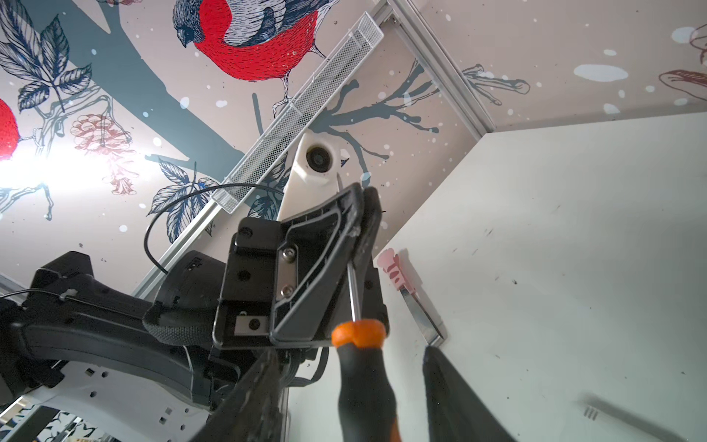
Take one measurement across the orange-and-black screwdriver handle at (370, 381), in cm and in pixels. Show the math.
Actual span ≈ 1.5 cm
Edge pixels: (341, 385), (388, 379)
Span in the image = √((388 − 341)² + (385 − 379)²) = 47 px
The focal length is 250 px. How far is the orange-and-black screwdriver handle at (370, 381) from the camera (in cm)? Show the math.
Distance = focal length × actual span ÷ span in the image = 250 × 1.5 ÷ 47 = 8.0 cm
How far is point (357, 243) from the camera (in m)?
0.102
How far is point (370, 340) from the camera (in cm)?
8.5
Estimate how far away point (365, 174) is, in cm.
64.2
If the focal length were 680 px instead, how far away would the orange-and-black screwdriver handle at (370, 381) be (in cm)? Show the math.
Distance = focal length × actual span ÷ span in the image = 680 × 1.5 ÷ 47 = 21.7 cm
